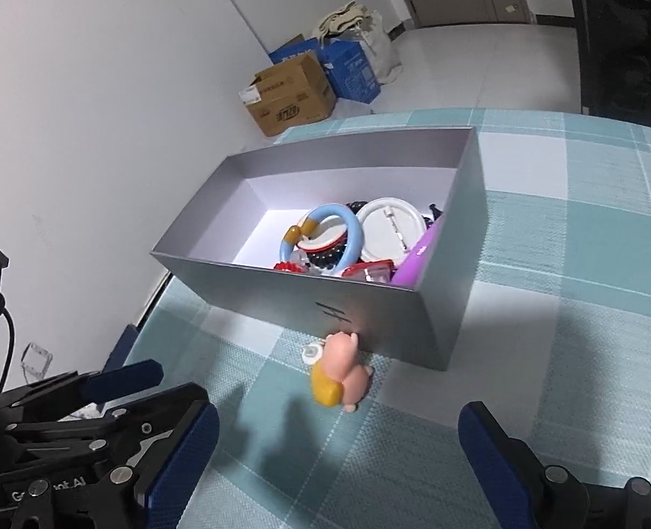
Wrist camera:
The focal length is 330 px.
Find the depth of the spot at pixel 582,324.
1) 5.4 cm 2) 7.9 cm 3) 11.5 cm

3)

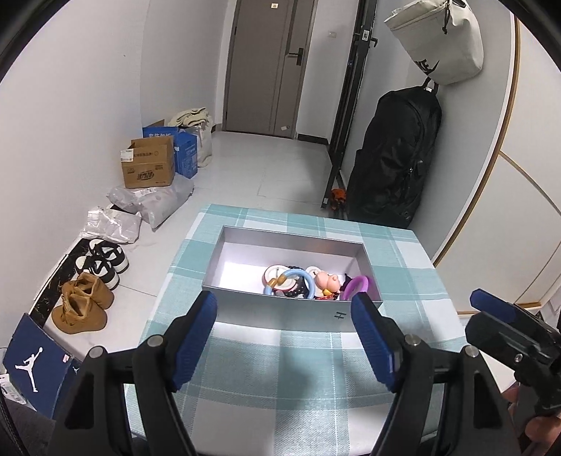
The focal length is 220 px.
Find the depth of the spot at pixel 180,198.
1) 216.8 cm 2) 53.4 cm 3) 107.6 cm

3)

